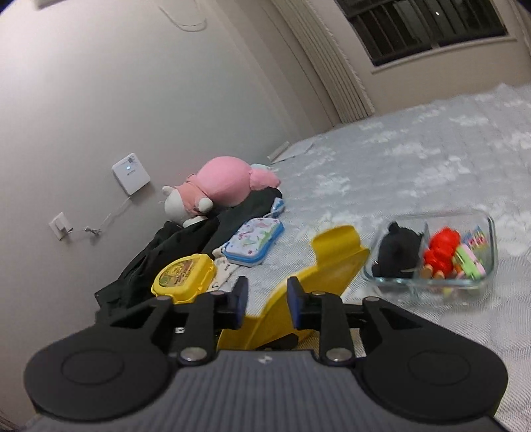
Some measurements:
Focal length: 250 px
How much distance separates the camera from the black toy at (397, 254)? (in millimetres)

295 millimetres.

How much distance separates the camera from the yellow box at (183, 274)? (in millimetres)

584 millimetres.

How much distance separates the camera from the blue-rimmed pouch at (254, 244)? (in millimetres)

596 millimetres.

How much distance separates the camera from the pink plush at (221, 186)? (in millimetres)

939 millimetres.

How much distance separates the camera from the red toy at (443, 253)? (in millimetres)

260 millimetres.

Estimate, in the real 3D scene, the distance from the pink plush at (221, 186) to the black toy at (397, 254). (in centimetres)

75.3 centimetres.

